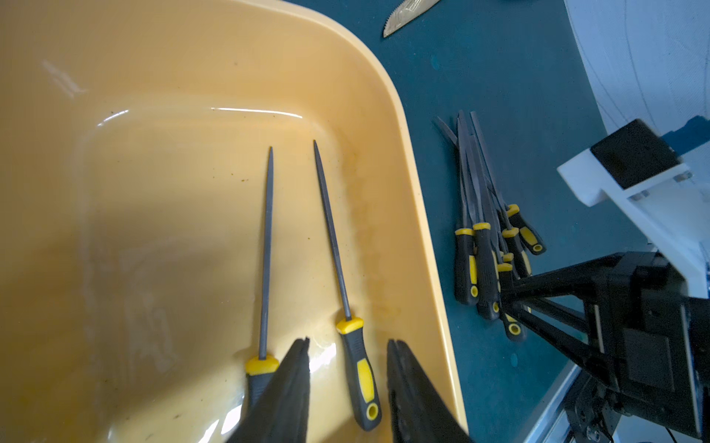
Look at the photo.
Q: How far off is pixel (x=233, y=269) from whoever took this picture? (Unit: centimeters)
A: About 13.9cm
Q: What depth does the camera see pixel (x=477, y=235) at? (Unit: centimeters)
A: About 21.7cm
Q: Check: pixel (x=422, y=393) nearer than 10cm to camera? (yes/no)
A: Yes
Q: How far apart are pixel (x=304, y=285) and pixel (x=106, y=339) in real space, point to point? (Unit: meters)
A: About 0.093m
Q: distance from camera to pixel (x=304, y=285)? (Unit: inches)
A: About 6.1in
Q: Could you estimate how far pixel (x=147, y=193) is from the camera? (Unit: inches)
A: About 5.0in
